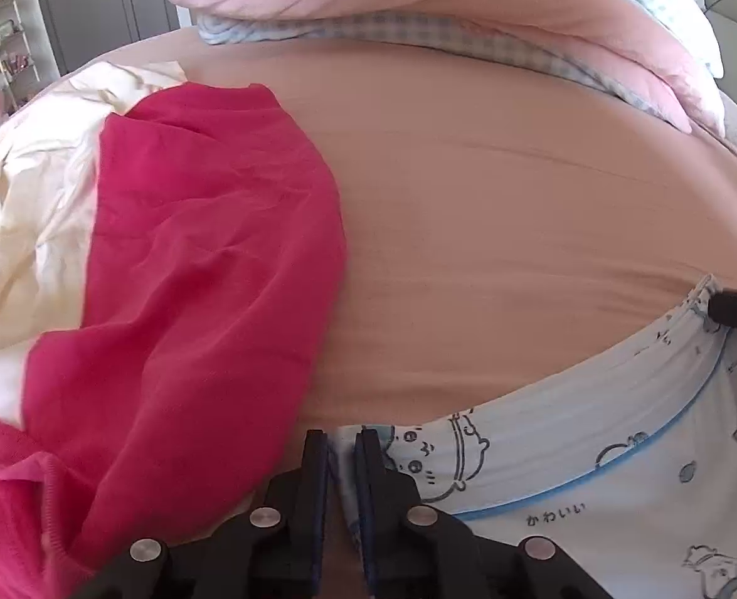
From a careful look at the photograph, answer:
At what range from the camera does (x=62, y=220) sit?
6.58 inches

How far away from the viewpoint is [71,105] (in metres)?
0.23

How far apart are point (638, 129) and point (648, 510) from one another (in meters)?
0.49

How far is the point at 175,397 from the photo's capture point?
0.10 m

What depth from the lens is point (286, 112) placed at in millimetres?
291

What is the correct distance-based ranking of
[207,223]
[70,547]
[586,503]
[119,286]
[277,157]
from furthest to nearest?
[277,157]
[207,223]
[119,286]
[586,503]
[70,547]

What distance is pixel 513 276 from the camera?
183 mm

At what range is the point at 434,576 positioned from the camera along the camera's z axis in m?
0.06

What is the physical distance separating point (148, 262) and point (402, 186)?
149 millimetres

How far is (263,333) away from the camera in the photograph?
11.9 cm

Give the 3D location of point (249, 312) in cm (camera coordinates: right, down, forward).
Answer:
(-3.8, 0.4, 12.1)

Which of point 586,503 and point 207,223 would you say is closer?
point 586,503

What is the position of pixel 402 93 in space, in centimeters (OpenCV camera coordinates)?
(3.6, -20.3, 34.2)

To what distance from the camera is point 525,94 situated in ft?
1.26

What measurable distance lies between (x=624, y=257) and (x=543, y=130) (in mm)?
173

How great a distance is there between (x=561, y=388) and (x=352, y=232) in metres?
0.12

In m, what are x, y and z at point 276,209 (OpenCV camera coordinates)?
(-0.044, -0.045, 0.182)

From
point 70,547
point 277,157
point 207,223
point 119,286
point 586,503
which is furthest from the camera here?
point 277,157

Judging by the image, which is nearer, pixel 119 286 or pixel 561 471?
pixel 561 471

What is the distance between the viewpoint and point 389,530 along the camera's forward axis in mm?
72

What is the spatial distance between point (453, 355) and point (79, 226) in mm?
203

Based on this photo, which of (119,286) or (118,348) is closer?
(118,348)

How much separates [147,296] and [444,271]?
131 millimetres
